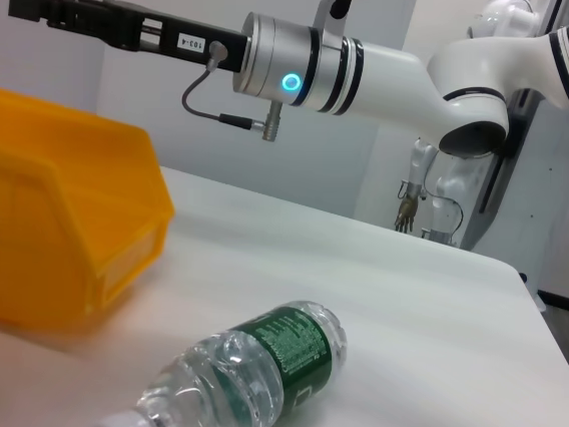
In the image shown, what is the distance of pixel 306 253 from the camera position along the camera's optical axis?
652 mm

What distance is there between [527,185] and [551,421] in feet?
5.57

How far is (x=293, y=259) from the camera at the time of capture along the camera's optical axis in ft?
2.06

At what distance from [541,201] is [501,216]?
0.448 feet

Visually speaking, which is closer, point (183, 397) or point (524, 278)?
point (183, 397)

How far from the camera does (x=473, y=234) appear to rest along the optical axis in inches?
81.22

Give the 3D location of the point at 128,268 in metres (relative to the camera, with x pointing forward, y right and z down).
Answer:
(0.434, -0.111, 0.039)

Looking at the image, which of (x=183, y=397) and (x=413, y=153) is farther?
(x=413, y=153)

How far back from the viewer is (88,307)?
1.249 feet

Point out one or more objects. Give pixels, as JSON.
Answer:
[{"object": "clear bottle", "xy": [241, 381]}]

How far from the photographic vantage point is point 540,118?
76.59 inches

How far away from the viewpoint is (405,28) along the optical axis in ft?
2.75

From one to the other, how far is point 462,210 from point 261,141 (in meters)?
1.22

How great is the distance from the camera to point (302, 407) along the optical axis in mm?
393

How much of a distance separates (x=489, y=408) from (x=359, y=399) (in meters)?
0.10

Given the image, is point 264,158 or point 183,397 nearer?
point 183,397

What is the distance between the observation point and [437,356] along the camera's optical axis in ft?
1.65

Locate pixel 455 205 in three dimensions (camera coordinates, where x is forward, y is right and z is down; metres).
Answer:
(1.936, 0.540, -0.024)
